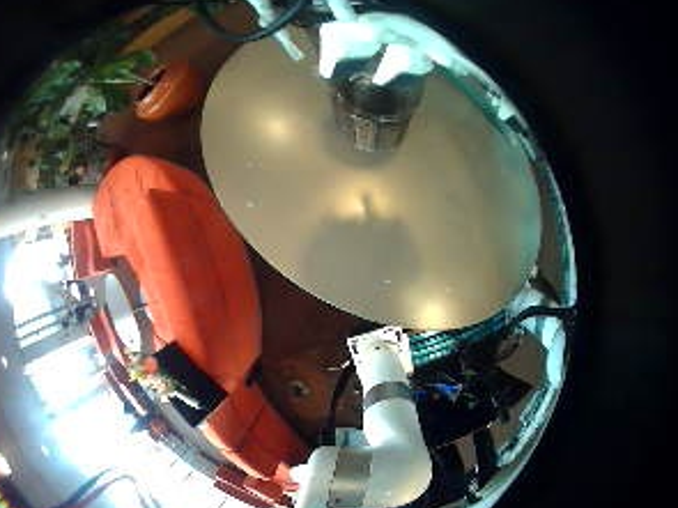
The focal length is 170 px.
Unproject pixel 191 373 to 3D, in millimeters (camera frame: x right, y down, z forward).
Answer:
(-569, 491, 409)

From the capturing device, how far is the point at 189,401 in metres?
0.31

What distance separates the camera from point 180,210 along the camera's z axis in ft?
1.79

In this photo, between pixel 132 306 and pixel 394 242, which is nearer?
pixel 394 242

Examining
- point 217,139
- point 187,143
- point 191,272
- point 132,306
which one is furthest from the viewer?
point 187,143

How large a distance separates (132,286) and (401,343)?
6.085 ft

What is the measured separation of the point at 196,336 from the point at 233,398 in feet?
2.41

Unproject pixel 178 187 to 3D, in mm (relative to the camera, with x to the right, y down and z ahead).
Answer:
(-725, -388, 583)

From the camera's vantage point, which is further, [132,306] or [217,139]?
[132,306]

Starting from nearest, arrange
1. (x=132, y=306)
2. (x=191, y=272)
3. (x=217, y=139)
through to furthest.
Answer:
(x=217, y=139) < (x=191, y=272) < (x=132, y=306)

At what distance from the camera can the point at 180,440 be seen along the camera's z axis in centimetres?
115.0

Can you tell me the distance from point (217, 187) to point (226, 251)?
54.6 cm

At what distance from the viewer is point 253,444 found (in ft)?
2.30

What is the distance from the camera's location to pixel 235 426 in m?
0.66

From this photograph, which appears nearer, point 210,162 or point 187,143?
point 210,162

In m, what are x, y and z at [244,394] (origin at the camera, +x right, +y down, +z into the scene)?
(-0.614, 1.043, 0.862)

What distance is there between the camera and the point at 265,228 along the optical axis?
0.977 feet

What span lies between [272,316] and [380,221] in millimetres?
981

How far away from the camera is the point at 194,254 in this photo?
0.54m

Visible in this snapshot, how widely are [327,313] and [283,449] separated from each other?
4.745 ft

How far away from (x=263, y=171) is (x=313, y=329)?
0.96 meters

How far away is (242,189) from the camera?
0.29m

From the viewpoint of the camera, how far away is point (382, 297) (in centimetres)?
30.1
